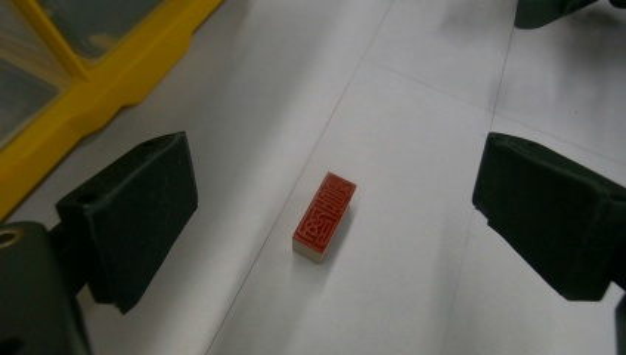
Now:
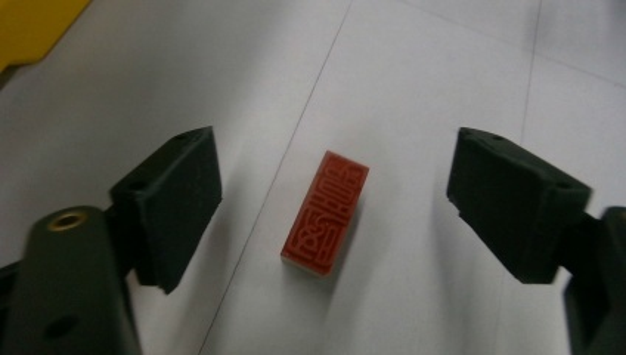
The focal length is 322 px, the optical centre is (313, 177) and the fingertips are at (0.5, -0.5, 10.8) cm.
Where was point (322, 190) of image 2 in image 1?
[323, 197]
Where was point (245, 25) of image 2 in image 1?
[278, 84]
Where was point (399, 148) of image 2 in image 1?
[383, 176]
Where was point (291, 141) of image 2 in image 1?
[304, 166]
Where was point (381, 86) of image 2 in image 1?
[373, 131]
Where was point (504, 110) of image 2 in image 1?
[468, 154]
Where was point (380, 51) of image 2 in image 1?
[374, 106]
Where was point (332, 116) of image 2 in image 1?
[335, 150]
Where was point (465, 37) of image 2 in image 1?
[441, 99]
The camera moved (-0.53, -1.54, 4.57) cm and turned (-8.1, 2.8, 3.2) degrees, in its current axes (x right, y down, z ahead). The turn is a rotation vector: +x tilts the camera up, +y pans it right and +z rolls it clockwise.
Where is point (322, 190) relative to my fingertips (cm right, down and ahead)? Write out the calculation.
In image 1: (323, 197)
Lens distortion: small
With the camera's turn undone = (323, 197) rotated by (8.1, -2.8, -3.2) degrees = (307, 151)
Shift in y = 151 - 190 = -39 px
Pixels from centre = 151 - 177 = -26 px
Depth = (focal length * move down - pixels from centre * move ahead) / shift = (322 * (-1.54) - (-26) * 4.57) / (-39) = (-495.88 - (-118.82)) / (-39) = -377.06 / (-39) = 9.7 cm
Right of the camera = (x - centre x) * depth / focal length = (322 - 313) * 9.7 / 322 = 0.3 cm
Down from the camera = (y - centre y) * depth / focal length = (190 - 177) * 9.7 / 322 = 0.4 cm
From the fingertips = (right, down, depth) - fingertips = (0.3, 0.4, 9.7) - (0.5, -0.5, 10.8) = (-0.2, 0.9, -1.1) cm
Between the fingers? yes
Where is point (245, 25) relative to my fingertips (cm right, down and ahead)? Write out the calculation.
In image 1: (278, 84)
Lens distortion: small, but there's too little parallax to triangulate reliably
Depth by eye: about 14.1 cm
Right of the camera = (x - centre x) * depth / focal length = (245 - 313) * 14.1 / 322 = -3.0 cm
Down from the camera = (y - centre y) * depth / focal length = (25 - 177) * 14.1 / 322 = -6.7 cm
From the fingertips = (right, down, depth) - fingertips = (-3.0, -6.7, 14.1) - (0.5, -0.5, 10.8) = (-3.5, -6.2, 3.3) cm
Between the fingers? no
